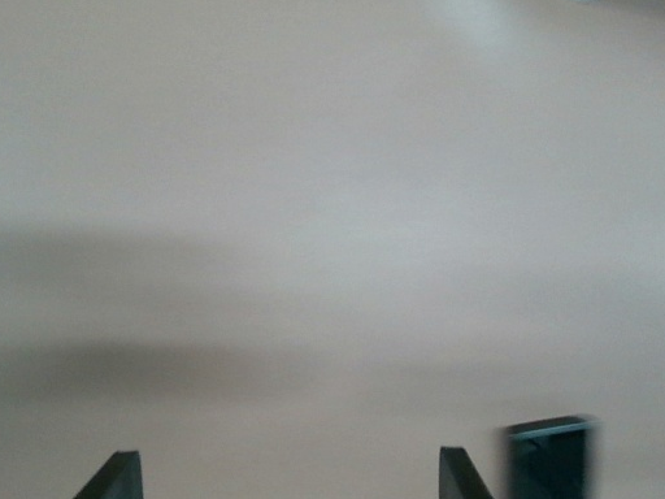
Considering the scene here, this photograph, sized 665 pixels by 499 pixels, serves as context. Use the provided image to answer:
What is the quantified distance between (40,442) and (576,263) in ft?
1.325

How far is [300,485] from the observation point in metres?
0.356

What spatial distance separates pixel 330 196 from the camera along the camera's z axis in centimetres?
34.8

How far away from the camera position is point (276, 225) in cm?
34.1

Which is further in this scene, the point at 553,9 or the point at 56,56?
the point at 553,9

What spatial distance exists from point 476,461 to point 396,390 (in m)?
0.091

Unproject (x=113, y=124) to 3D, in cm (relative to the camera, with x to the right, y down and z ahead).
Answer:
(-13.6, -7.8, 31.3)

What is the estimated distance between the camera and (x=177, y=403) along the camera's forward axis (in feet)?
1.090

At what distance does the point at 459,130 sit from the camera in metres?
0.367

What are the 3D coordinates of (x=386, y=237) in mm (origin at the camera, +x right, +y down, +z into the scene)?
(38, -9, 359)

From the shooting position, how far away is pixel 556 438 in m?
0.399

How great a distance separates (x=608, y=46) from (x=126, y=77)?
0.351 m

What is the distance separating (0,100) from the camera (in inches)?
11.73

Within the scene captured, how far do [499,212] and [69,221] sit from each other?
11.67 inches

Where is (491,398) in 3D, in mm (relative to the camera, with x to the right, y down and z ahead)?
(123, 115, 386)

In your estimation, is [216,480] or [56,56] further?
[216,480]

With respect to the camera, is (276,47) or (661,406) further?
(661,406)

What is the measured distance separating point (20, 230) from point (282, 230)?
0.532 ft

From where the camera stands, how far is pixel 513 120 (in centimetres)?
37.7

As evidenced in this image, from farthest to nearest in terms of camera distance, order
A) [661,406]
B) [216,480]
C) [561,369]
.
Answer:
1. [661,406]
2. [561,369]
3. [216,480]

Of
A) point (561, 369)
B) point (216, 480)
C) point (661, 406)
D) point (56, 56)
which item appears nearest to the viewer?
point (56, 56)

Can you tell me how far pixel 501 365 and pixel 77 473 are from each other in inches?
12.24

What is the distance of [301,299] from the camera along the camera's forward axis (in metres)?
0.348
